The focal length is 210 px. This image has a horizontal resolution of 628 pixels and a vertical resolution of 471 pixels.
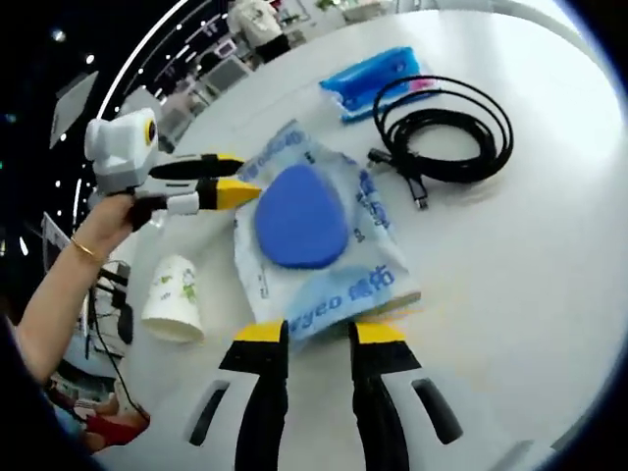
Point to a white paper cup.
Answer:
(175, 294)

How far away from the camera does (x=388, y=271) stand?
10.8cm

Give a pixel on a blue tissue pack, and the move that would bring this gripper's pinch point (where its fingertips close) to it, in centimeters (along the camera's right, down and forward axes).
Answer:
(377, 79), offset (5.9, -23.6, 6.4)

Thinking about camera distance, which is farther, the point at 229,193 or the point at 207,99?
the point at 207,99

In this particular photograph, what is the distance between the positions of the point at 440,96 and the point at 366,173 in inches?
5.64

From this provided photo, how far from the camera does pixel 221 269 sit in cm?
20.0

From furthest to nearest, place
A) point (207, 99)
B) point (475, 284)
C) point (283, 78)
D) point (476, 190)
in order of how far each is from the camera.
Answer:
point (207, 99) > point (283, 78) > point (476, 190) > point (475, 284)

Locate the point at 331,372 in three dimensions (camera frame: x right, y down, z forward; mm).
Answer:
(8, 90, 111)

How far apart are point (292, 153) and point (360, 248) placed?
0.428 ft

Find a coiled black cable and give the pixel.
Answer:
[446,128]

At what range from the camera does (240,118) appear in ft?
1.29

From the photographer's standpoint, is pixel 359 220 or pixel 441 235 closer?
pixel 441 235

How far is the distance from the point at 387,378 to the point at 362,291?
0.171 feet

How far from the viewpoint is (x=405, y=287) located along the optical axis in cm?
9.8

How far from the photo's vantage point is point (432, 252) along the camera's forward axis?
0.12m

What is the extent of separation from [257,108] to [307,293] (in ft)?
1.32

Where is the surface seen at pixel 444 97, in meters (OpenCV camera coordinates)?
(0.140, -0.148, 0.162)

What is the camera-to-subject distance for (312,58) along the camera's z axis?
41.4 cm

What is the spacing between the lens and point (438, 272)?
109 millimetres

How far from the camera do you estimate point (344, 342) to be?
11.7 centimetres
